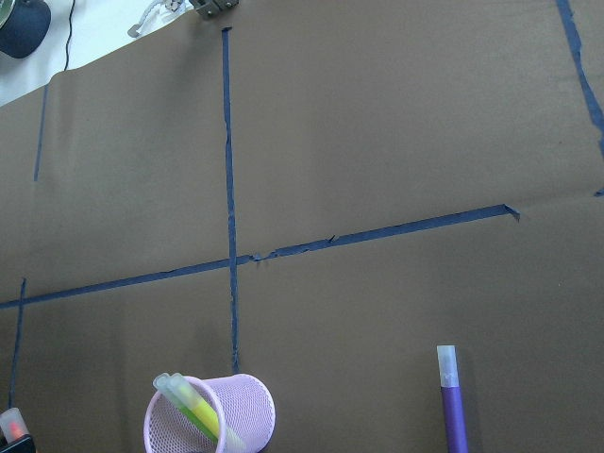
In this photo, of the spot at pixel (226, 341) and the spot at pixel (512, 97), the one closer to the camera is the spot at pixel (512, 97).
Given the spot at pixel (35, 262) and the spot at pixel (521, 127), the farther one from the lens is the spot at pixel (35, 262).
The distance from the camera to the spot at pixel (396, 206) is 46cm.
